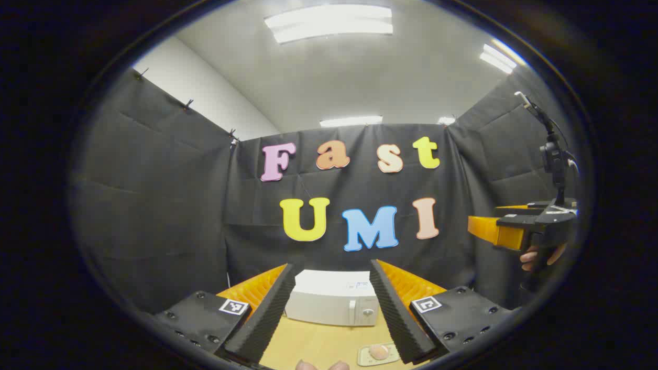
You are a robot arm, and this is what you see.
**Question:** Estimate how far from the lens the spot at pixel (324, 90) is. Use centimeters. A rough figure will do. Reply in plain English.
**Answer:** In this image, the depth of the spot at pixel (324, 90) is roughly 238 centimeters.

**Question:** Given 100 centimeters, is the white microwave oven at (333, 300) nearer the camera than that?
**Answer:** Yes.

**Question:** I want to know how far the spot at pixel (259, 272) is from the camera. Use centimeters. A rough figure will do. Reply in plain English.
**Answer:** The spot at pixel (259, 272) is at a depth of 102 centimeters.

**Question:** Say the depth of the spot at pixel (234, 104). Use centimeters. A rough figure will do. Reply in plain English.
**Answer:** The depth of the spot at pixel (234, 104) is 209 centimeters.

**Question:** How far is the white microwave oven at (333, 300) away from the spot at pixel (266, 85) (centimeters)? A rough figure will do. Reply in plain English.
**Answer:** A string stretched from the white microwave oven at (333, 300) to the spot at pixel (266, 85) would measure 311 centimeters.

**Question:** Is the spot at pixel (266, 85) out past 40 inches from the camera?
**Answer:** Yes.

